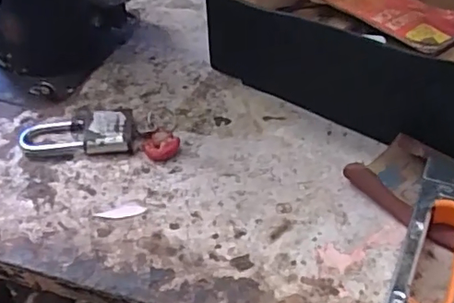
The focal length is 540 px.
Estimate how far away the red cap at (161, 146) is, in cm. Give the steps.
Edges: (142, 146), (180, 146)
Actual span ≈ 3.2 cm
Apparent span = 180 − 142 = 38 px
Depth = focal length × actual span / apparent span = 540 × 3.2 / 38 = 45.5 cm
